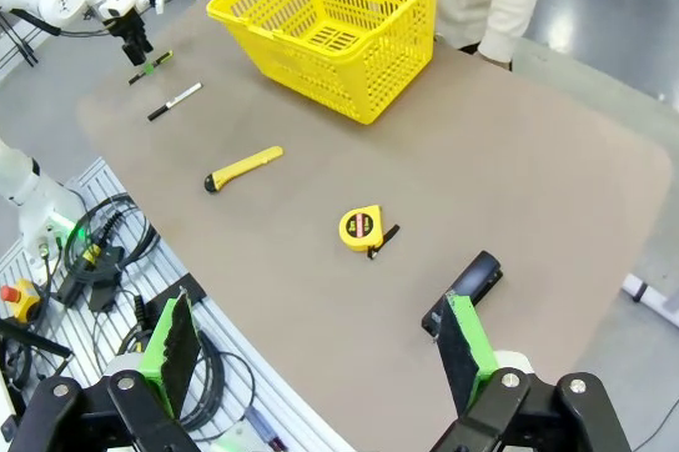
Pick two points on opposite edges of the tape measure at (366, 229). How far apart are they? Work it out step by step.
Actual size ≈ 6.6 cm
Endpoints: (349, 212), (382, 245)
Size in pixels = √((382 - 349)² + (245 - 212)²) = 47 px
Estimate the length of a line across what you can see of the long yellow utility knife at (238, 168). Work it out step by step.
Actual size ≈ 14.2 cm
Endpoints: (205, 187), (279, 146)
Size in pixels = √((279 - 205)² + (187 - 146)²) = 85 px
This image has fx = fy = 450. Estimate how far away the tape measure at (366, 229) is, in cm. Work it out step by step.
Distance = focal length × actual size / size in pixels = 450 × 6.6 / 47 = 63.2 cm
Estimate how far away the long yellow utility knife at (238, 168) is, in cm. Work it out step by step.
Distance = focal length × actual size / size in pixels = 450 × 14.2 / 85 = 75.2 cm
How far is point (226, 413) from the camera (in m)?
0.663
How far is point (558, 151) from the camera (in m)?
0.601
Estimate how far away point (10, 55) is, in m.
3.584
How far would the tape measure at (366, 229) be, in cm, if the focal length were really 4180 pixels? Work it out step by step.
Distance = focal length × actual size / size in pixels = 4180 × 6.6 / 47 = 587.0 cm
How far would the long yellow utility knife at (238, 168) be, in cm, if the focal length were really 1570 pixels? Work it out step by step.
Distance = focal length × actual size / size in pixels = 1570 × 14.2 / 85 = 262.3 cm
